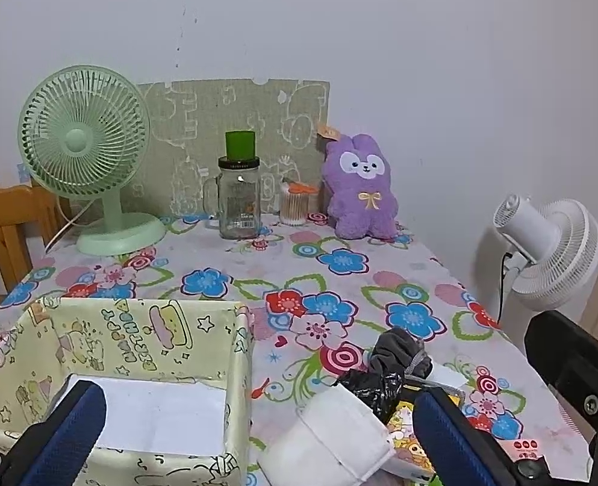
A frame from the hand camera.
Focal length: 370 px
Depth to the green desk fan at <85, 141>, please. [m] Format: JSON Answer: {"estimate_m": 0.451}
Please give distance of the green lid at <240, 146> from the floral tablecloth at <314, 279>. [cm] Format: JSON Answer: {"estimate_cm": 25.5}
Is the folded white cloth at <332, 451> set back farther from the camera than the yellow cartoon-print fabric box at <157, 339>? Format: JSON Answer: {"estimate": false}
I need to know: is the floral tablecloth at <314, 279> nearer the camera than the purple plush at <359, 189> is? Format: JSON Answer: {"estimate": true}
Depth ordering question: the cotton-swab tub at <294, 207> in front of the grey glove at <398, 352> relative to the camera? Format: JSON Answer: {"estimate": false}
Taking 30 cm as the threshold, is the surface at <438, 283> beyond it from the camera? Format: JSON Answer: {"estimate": true}
